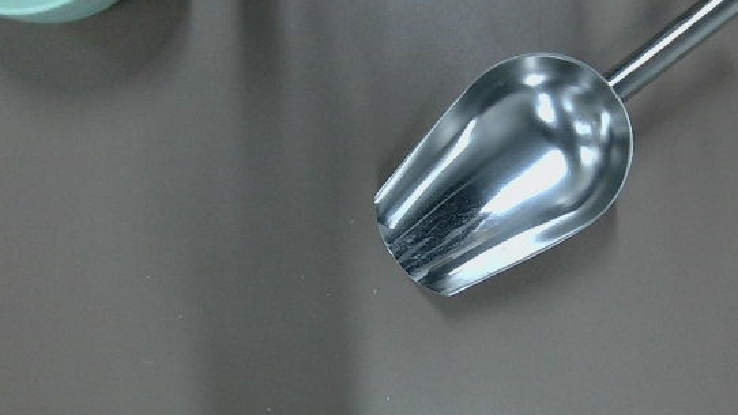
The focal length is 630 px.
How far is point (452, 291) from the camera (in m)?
0.353
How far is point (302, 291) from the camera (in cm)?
36.6
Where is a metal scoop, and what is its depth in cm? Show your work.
Position in the image: (524, 162)
Opposite edges: (521, 56), (629, 163)
Apparent span = sqrt((629 - 521)^2 + (163 - 56)^2) = 152 px
True span ≈ 8.0 cm
Distance from the camera = focal length * true span / apparent span = 630 * 8.0 / 152 = 33.2 cm
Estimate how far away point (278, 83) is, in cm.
36.9
